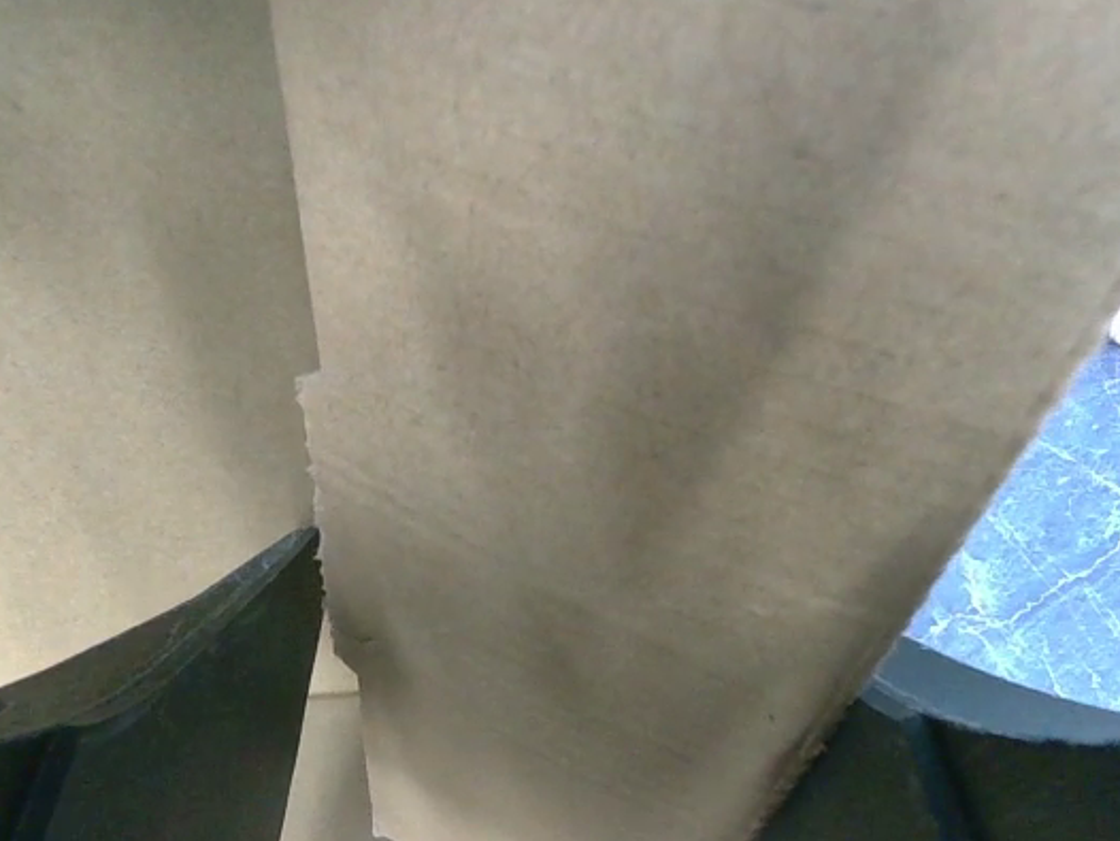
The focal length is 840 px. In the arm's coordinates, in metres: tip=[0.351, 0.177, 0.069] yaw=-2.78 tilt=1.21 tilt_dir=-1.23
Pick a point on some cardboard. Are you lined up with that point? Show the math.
Cardboard: at (722, 239)
Going straight down, the gripper lands at: (507, 551)
Error right in the picture ≈ 0.012 m
Error up in the picture ≈ 0.007 m
Picture right, in the arm's axes = (cos(yaw), sin(yaw)) = (cos(-2.78), sin(-2.78)) = (-0.935, -0.354)
Picture up, in the arm's axes = (-sin(yaw), cos(yaw)) = (0.354, -0.935)
Move = error right × picture right + error up × picture up = 0.012 × (-0.935, -0.354) + 0.007 × (0.354, -0.935) = (-0.009, -0.011) m
New position = tip + move = (0.351, 0.177) + (-0.009, -0.011) = (0.342, 0.166) m
Distance to move = √((-0.009)² + (-0.011)²) = 0.014 m
Lined up (within 0.02 m)? 0.014 < 0.02, so yes
